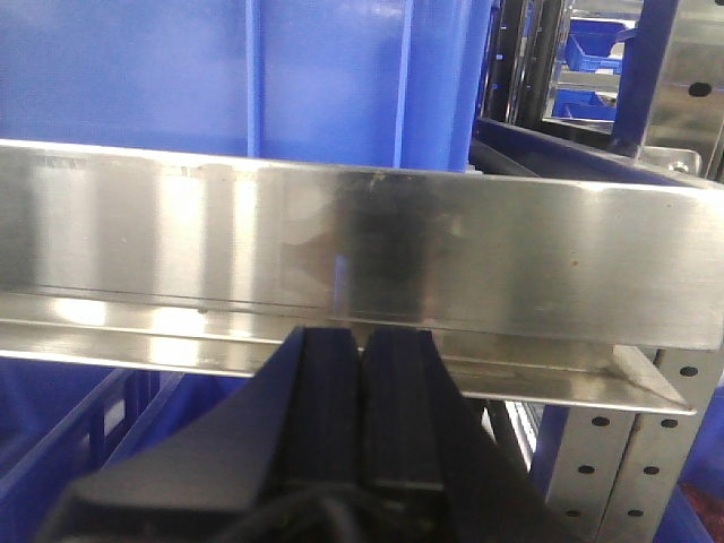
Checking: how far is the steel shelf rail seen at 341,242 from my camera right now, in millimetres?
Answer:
228
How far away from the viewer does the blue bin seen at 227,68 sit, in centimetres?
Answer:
24.2
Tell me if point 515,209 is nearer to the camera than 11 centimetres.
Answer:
No
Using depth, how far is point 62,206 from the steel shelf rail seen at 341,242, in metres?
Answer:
0.117
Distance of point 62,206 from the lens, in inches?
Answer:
9.2
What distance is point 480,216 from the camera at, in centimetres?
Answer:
22.1
